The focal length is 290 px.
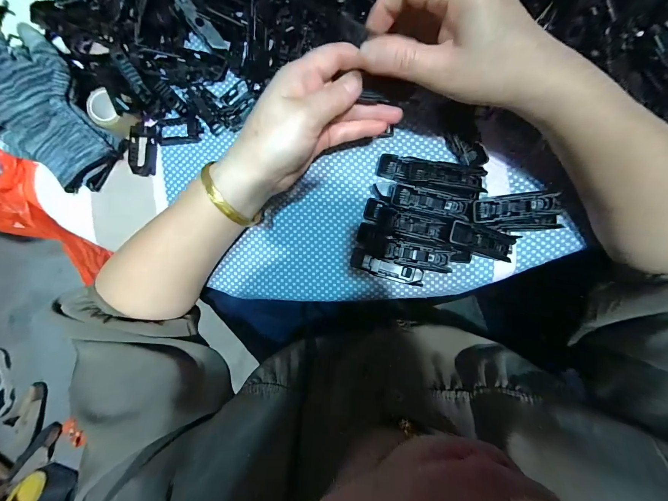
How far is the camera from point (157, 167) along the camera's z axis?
0.291 m

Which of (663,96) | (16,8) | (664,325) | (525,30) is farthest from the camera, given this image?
(16,8)

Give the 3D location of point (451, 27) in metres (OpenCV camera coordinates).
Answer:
(0.066, -0.126, 0.162)

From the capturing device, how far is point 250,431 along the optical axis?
206 mm

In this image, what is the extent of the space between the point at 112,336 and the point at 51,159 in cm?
19.8

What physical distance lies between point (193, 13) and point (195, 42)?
0.117 feet

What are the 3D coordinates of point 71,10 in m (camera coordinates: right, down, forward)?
(-0.264, -0.242, 0.287)

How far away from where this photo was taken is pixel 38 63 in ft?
0.856

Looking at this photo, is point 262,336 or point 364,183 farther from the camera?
point 262,336

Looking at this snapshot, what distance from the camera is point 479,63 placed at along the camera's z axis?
6.54 inches

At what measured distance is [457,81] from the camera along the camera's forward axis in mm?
174

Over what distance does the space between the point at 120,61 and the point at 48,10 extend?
0.137m

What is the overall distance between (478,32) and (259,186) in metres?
0.157

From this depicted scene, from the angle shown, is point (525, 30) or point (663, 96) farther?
point (663, 96)

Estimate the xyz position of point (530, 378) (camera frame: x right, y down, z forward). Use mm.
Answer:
(166, 107, 242)

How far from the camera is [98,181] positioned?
0.293m

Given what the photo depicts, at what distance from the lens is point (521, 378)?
24.5 cm

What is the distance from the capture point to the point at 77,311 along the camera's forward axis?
0.228 m

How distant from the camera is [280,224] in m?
0.277

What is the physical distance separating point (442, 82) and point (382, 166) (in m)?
0.091

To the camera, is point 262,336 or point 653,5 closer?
point 653,5

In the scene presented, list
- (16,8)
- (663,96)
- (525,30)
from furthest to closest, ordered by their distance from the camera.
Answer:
(16,8)
(663,96)
(525,30)

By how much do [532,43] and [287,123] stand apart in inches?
5.77
